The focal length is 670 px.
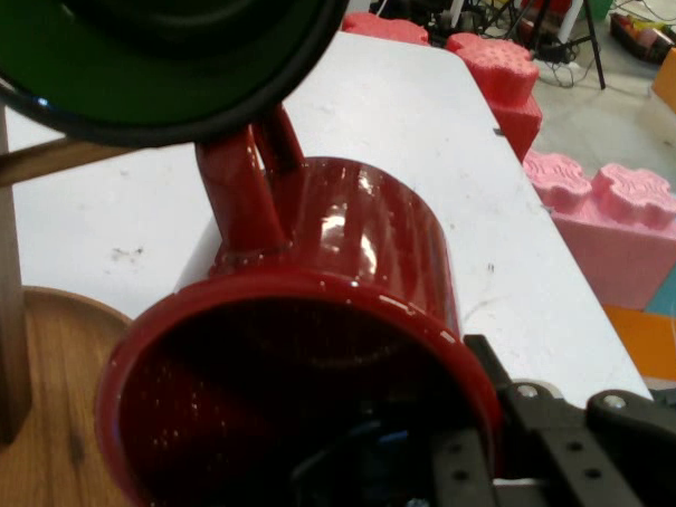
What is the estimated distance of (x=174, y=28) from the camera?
0.200 meters

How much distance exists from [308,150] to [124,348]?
1.358 feet

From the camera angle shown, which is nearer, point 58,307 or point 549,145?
point 58,307

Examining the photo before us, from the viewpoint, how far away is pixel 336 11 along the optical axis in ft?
0.447

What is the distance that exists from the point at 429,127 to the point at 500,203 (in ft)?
0.391

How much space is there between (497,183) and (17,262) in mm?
404

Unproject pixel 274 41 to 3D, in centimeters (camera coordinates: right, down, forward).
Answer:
(-1.5, -5.1, 16.4)

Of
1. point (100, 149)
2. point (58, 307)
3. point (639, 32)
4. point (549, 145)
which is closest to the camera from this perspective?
point (100, 149)

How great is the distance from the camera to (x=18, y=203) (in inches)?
16.29

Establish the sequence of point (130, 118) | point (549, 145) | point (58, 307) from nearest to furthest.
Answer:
point (130, 118) < point (58, 307) < point (549, 145)

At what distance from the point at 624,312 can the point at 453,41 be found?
0.561 m

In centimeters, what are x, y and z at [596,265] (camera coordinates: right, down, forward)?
(41.2, 1.9, 108.7)

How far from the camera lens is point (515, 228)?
50.4 cm

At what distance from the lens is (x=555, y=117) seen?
6.991 ft

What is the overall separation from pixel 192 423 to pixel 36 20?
10.7 centimetres

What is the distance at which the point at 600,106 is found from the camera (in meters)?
2.275

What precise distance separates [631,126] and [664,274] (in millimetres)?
1254

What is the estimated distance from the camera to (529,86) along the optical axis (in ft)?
2.978

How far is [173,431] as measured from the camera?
16.7cm

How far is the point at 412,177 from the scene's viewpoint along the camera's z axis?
0.535 meters

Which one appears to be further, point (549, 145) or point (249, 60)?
point (549, 145)

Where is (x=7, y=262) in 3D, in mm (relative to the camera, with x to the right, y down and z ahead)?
(-109, 3, 225)

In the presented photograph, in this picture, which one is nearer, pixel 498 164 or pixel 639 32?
pixel 498 164
